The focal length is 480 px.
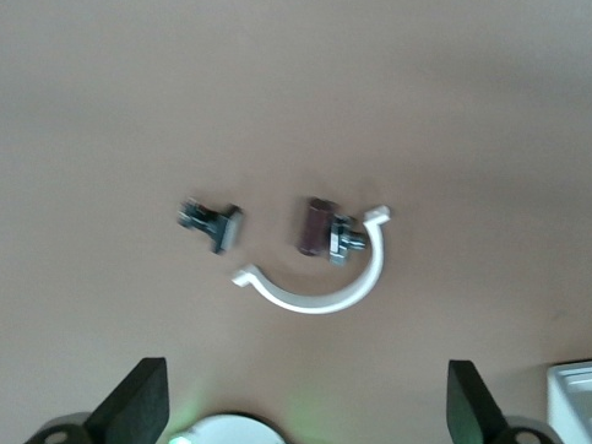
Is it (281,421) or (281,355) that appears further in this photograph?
(281,421)

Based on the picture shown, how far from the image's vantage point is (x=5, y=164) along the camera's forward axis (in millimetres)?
552

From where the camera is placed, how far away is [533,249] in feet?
1.76

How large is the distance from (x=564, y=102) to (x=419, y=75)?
6.00 inches

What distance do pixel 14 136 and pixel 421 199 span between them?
0.45 metres

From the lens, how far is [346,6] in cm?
44.1

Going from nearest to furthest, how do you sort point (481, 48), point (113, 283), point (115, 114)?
point (481, 48)
point (115, 114)
point (113, 283)

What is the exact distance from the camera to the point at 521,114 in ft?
1.54

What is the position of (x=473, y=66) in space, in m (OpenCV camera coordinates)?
(0.176, -0.154, 0.452)

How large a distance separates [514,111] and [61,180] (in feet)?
1.64

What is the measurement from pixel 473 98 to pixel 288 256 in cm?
27.4

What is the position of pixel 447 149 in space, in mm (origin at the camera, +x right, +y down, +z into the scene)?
(162, -78, 493)

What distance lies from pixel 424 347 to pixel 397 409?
11.5 cm

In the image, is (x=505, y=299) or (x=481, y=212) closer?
(x=481, y=212)

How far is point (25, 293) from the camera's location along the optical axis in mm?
632

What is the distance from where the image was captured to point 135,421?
0.439ft

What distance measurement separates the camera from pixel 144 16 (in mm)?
464

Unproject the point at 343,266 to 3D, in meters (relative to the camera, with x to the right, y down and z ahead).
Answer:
(0.058, 0.053, 0.571)

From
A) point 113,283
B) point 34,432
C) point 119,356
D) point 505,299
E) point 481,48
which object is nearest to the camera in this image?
point 481,48

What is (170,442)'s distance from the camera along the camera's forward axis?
2.404 feet

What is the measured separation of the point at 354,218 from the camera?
0.54 meters

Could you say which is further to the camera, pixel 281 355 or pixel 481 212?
pixel 281 355

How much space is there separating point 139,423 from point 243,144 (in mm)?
403
